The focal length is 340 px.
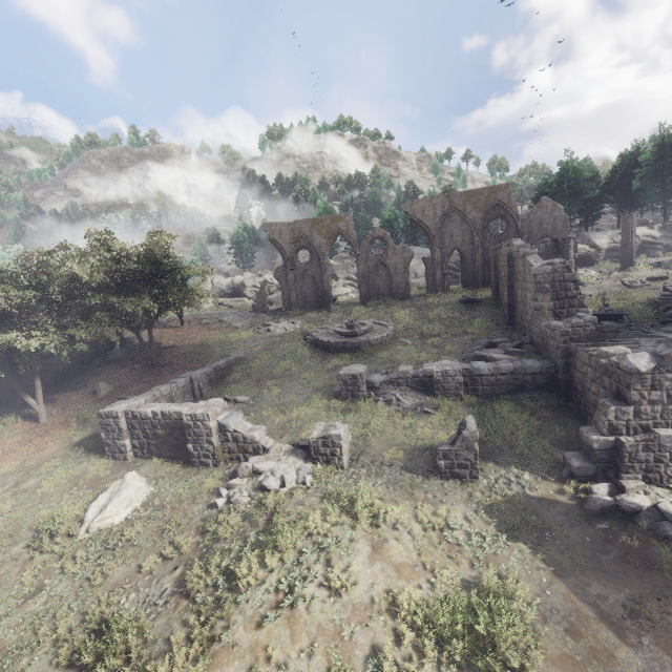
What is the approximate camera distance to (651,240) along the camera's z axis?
128ft

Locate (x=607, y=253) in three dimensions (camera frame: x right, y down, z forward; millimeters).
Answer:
(33221, -10088, 41125)

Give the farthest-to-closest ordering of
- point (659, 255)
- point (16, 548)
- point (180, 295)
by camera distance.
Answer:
point (659, 255)
point (180, 295)
point (16, 548)

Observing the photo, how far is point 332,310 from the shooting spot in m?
34.9

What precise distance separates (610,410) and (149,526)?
606 inches

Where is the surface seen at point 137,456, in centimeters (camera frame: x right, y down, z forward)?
(-911, 551, 1539)

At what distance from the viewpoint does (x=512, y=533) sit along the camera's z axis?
9555 millimetres

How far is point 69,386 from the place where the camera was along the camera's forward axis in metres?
23.7

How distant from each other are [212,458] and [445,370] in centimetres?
1099

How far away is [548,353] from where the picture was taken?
16.8m

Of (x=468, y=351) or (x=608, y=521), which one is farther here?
(x=468, y=351)

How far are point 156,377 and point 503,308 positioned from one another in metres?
26.5

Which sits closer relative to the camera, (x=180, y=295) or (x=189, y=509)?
(x=189, y=509)

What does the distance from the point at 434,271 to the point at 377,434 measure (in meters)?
25.0

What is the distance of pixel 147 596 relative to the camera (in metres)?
8.84

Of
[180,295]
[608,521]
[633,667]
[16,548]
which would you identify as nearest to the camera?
[633,667]

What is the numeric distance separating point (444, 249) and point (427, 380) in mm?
22472

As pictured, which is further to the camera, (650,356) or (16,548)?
(16,548)

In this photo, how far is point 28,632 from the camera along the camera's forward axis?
28.3 feet

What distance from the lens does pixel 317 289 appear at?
3731 cm

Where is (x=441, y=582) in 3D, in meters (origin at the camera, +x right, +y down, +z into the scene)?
(2.63, 6.14, 8.38)

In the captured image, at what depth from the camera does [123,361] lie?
27234 mm

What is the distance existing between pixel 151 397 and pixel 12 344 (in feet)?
22.5
